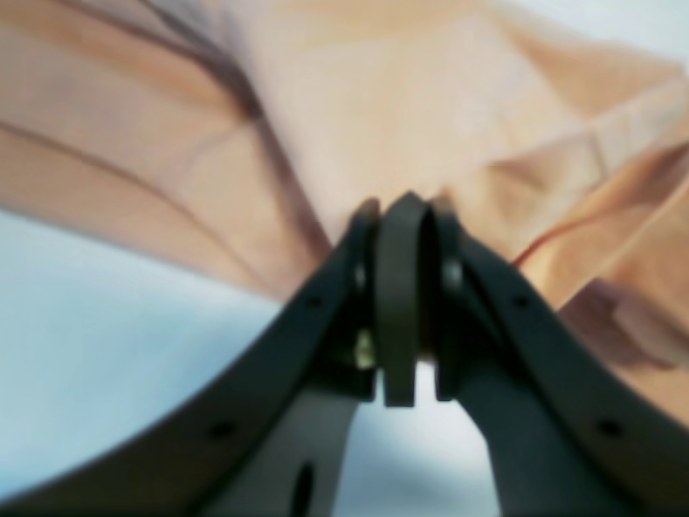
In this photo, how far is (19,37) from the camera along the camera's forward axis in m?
0.18

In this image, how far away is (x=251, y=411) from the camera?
63 millimetres

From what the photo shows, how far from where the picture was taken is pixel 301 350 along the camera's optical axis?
7.4 centimetres

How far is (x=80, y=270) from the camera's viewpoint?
190 millimetres

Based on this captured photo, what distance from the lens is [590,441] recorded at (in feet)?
0.17

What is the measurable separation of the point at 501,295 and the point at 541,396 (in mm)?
25

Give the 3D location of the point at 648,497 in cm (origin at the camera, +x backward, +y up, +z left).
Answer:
(-4.4, -2.4, -3.1)

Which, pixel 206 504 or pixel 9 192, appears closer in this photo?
pixel 206 504

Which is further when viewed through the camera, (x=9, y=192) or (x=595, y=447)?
(x=9, y=192)

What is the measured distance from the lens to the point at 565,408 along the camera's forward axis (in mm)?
57

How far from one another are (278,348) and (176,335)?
0.12 metres

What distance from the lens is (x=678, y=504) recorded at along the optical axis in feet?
0.14

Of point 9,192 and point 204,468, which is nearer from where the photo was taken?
point 204,468

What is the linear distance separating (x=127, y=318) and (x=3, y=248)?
0.165ft

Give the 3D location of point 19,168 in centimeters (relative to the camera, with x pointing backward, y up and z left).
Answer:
(-19.1, 3.2, 11.5)

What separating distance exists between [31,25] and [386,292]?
173 mm

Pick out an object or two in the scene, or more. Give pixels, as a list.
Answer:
- T-shirt (383,99)

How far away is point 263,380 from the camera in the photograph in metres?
0.07
